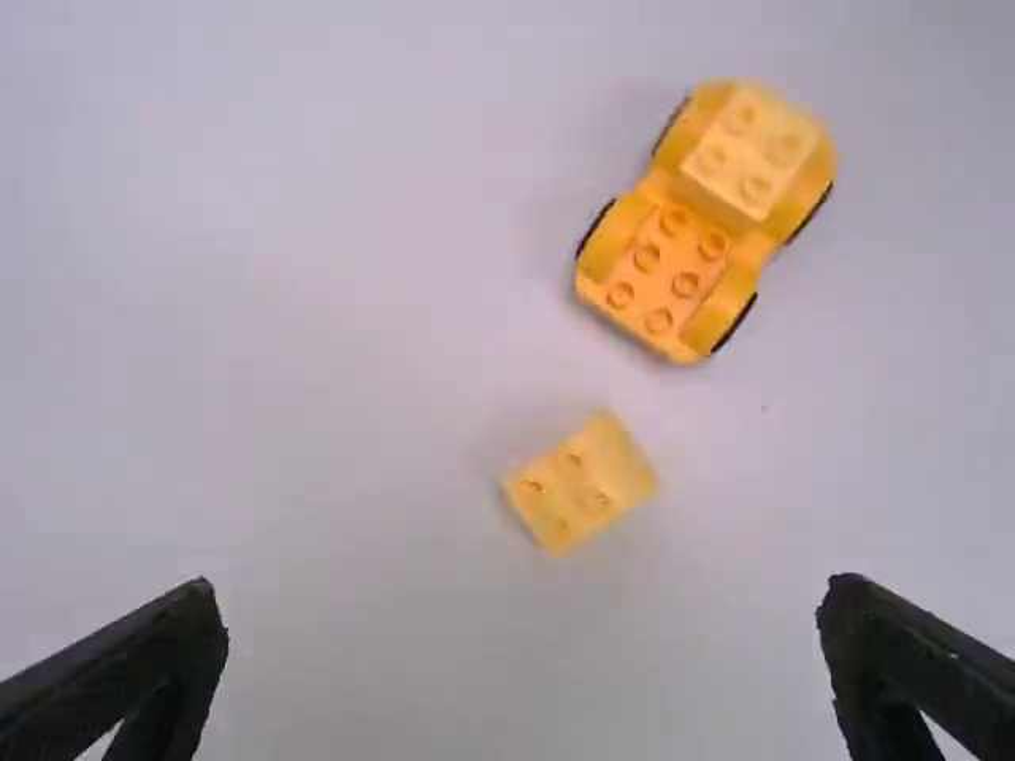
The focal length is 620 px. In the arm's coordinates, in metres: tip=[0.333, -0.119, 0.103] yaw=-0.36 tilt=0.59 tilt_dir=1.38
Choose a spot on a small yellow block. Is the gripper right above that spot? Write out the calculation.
Small yellow block: pixel (576, 490)
Where the gripper would land: (560, 532)
Offset right in the picture ≈ 0.005 m
Offset up in the picture ≈ 0.014 m
Picture right, in the arm's axes = (cos(yaw), sin(yaw)) = (cos(-0.36), sin(-0.36)) = (0.936, -0.352)
Picture up, in the arm's axes = (-sin(yaw), cos(yaw)) = (0.352, 0.936)
Move = offset right × picture right + offset up × picture up = 0.005 × (0.936, -0.352) + 0.014 × (0.352, 0.936) = (0.010, 0.011) m
Target = tip + move = (0.333, -0.119) + (0.010, 0.011) = (0.343, -0.108) m
Distance to move = √(0.010² + 0.011²) = 0.015 m
Lined up (within 0.02 m)? 0.015 < 0.02, so yes
